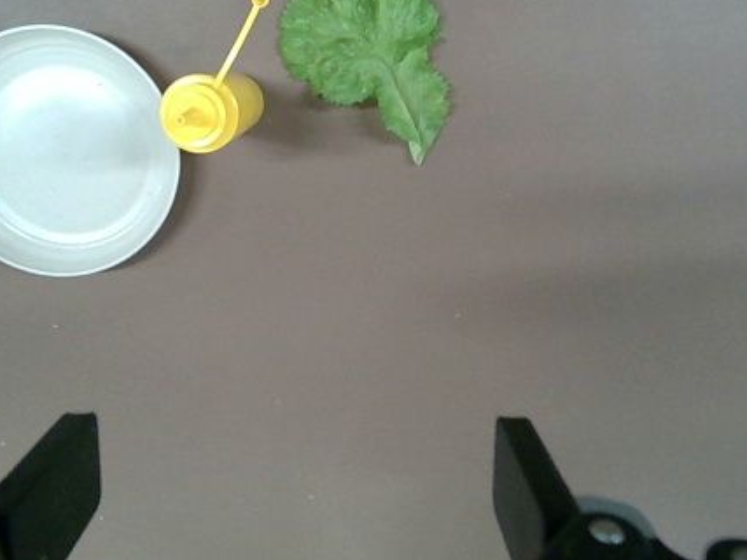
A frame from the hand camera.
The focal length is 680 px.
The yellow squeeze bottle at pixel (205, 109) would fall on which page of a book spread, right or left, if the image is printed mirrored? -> Right.
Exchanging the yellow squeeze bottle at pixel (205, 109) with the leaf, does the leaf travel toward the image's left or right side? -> Left.
